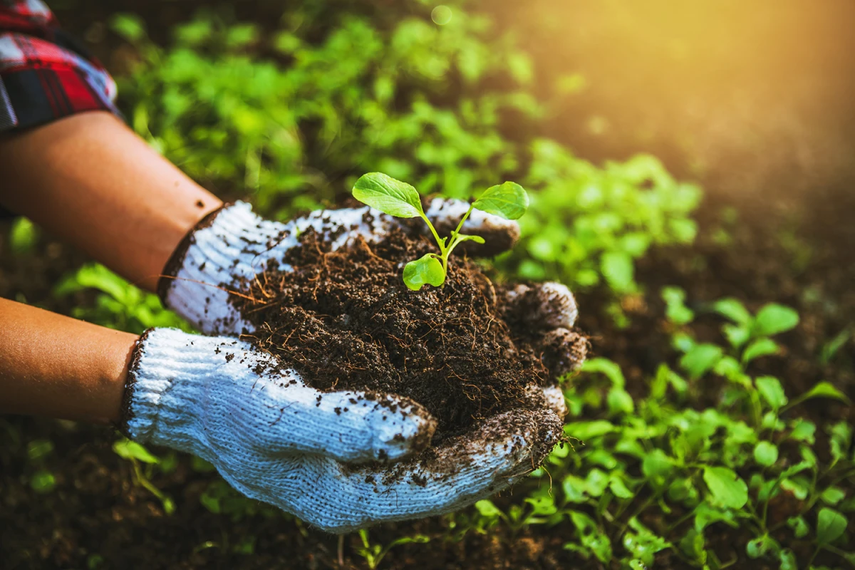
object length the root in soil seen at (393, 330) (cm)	16.3
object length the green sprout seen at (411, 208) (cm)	8.2
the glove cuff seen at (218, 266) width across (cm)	7.1
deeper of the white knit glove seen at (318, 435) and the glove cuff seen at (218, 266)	glove cuff
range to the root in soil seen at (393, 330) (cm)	35.3
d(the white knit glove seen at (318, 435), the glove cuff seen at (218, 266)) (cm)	13.4
